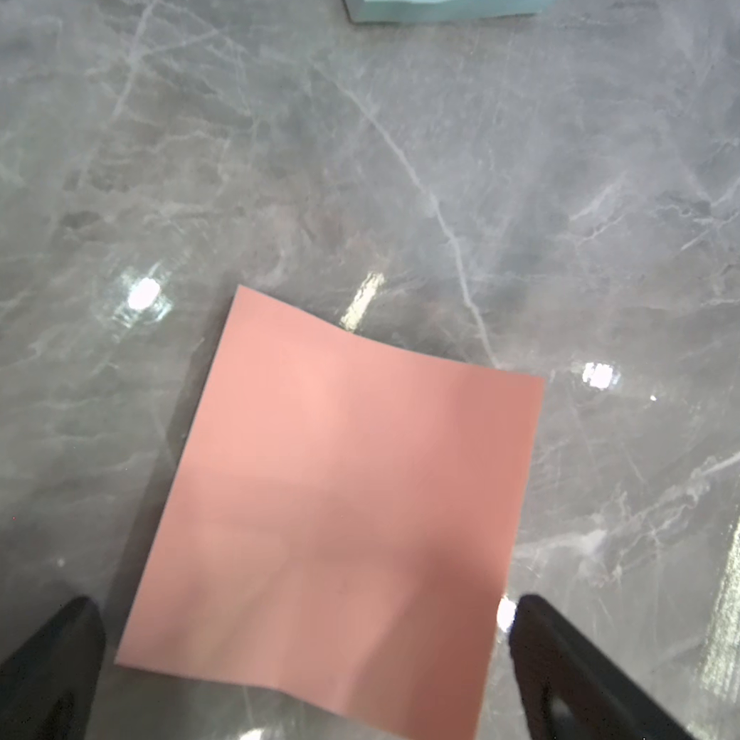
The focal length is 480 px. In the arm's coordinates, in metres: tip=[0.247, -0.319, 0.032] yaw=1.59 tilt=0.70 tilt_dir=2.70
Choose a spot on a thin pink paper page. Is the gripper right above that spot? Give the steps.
Thin pink paper page: pixel (321, 585)
Going straight down, the gripper lands at: (287, 597)
Offset right in the picture: about 0.008 m
Offset up in the picture: about 0.002 m
Picture right, in the arm's axes = (cos(yaw), sin(yaw)) = (cos(1.59), sin(1.59)) = (-0.019, 1.000)
Picture up, in the arm's axes = (-sin(yaw), cos(yaw)) = (-1.000, -0.019)
Move = offset right * picture right + offset up * picture up = 0.008 * (-0.019, 1.000) + 0.002 * (-1.000, -0.019) = (-0.002, 0.008) m
Goal = tip + move = (0.247, -0.319) + (-0.002, 0.008) = (0.245, -0.311) m
Length of the move = sqrt((-0.002)^2 + 0.008^2) = 0.008 m
Lined up (within 0.02 m)? 0.008 < 0.02, so yes
